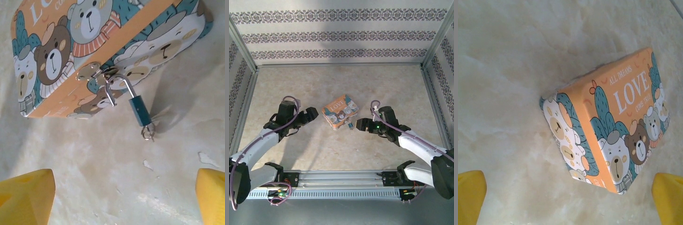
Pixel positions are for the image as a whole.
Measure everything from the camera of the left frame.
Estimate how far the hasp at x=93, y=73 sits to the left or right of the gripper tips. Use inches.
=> That's 0.9 inches left.
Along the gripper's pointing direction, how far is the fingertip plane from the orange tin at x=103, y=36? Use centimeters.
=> 6.6 centimeters.
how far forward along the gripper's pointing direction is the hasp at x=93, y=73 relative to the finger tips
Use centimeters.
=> Looks like 7.9 centimeters.
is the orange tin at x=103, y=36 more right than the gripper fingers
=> No
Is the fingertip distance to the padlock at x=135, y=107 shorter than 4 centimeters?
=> No
